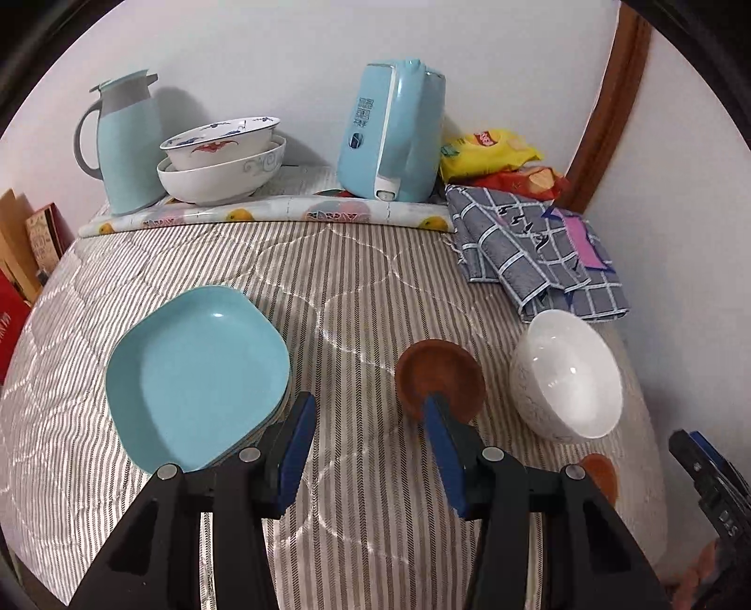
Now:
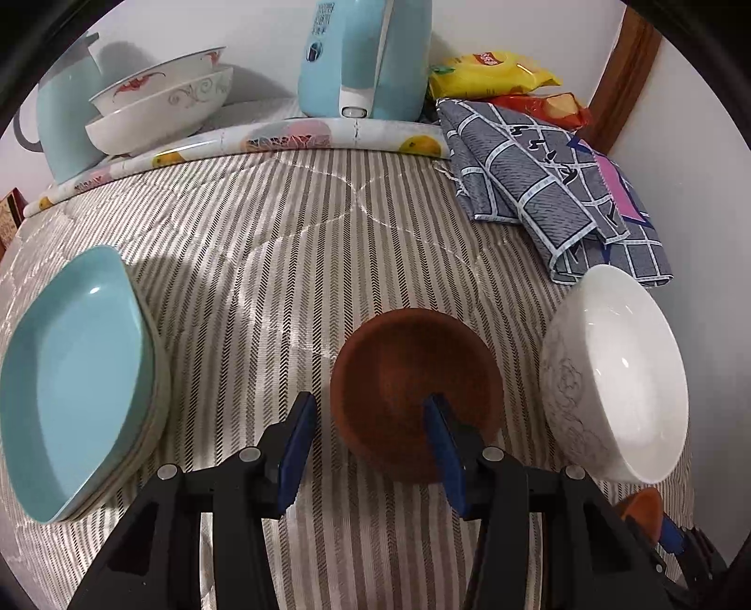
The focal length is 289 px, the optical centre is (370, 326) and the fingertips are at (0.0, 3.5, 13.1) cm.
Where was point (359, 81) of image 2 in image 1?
[391, 171]
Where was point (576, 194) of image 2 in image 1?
[544, 258]
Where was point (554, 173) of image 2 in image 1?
[526, 245]
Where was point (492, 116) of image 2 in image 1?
[485, 200]
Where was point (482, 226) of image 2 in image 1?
[475, 286]
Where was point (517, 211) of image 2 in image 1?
[498, 276]
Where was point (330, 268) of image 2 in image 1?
[380, 317]
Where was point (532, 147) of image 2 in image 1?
[514, 222]
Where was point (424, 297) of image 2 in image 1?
[438, 335]
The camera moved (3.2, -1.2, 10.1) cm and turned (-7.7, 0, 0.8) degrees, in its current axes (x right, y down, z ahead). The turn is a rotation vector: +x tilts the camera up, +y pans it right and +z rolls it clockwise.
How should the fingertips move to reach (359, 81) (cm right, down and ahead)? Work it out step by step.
Same point in image 1: (391, 171)
Lens distortion: too large to triangulate
Depth by eye ≈ 18.2 cm
Right of the camera ≈ -1.0 cm
Down from the camera ≈ -21.1 cm
From the fingertips = (right, down, depth) - fingertips = (-1.0, -21.1, 18.2) - (0.0, 3.5, 13.1) = (-1.0, -24.6, 5.1) cm
Between the fingers? no
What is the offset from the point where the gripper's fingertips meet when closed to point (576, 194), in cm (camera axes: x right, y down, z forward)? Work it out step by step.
Same point in image 1: (544, 258)
Lens distortion: too large to triangulate
Depth by eye ≈ 19.6 cm
Right of the camera ≈ 19.0 cm
Down from the camera ≈ -12.1 cm
From the fingertips = (right, down, depth) - fingertips = (19.0, -12.1, 19.6) - (0.0, 3.5, 13.1) = (19.0, -15.6, 6.5) cm
Between the fingers? no
